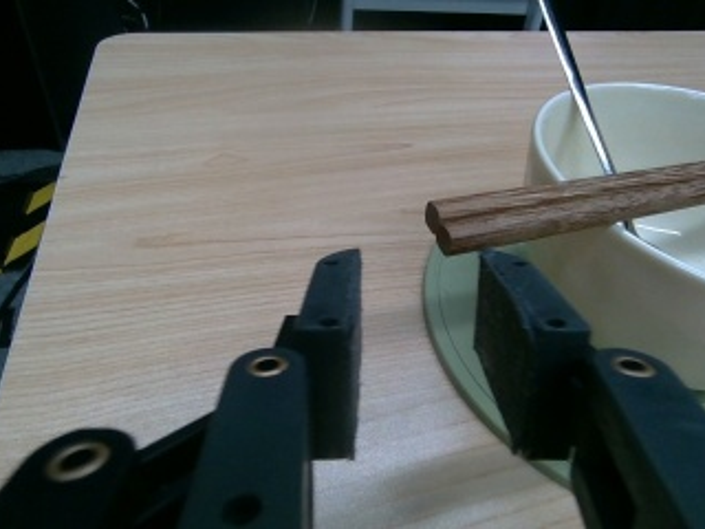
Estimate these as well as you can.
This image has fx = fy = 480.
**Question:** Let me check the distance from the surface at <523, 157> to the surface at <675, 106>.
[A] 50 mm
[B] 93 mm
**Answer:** [B] 93 mm

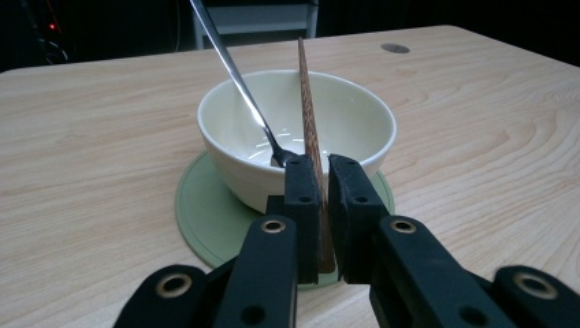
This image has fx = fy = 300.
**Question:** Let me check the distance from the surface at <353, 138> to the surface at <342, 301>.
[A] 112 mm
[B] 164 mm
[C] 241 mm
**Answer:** [A] 112 mm

